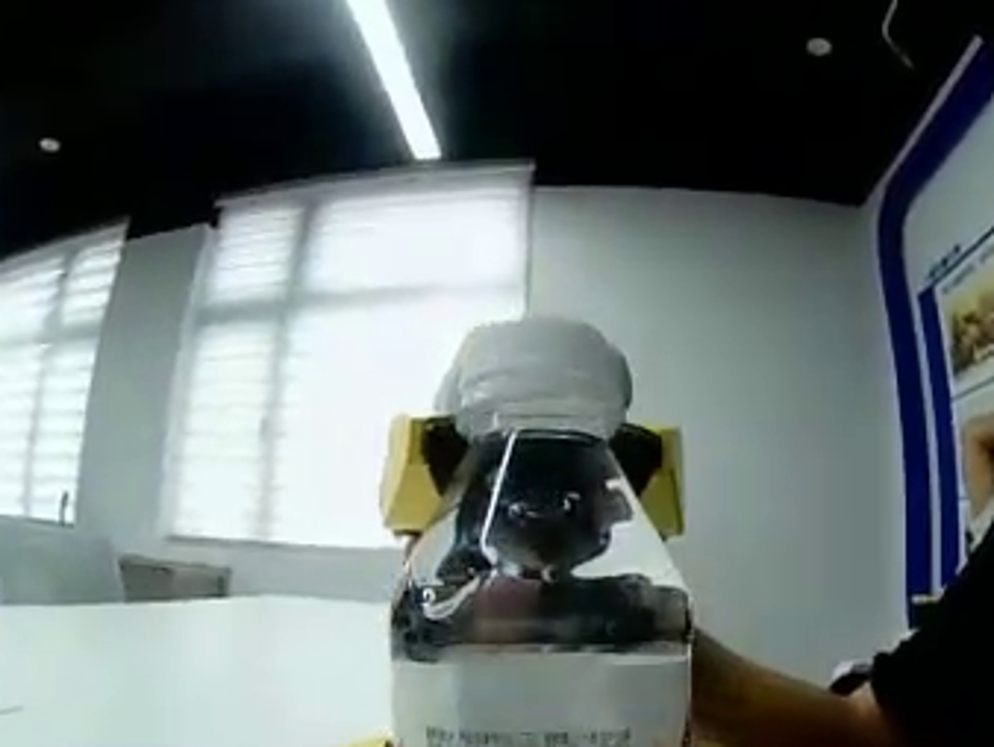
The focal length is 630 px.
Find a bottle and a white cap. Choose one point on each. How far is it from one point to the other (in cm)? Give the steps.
Bottle: pixel (539, 610), depth ≈ 8.6 cm
White cap: pixel (539, 369), depth ≈ 10.4 cm
Offset across the image ≈ 3.6 cm
Depth offset = 10.4 - 8.6 = 1.8 cm
Total distance = √(offset across the image² + depth offset²) = √(3.6² + 1.8²) = 4.0 cm
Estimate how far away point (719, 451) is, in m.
2.320
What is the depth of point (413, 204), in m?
2.611
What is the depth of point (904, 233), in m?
2.098
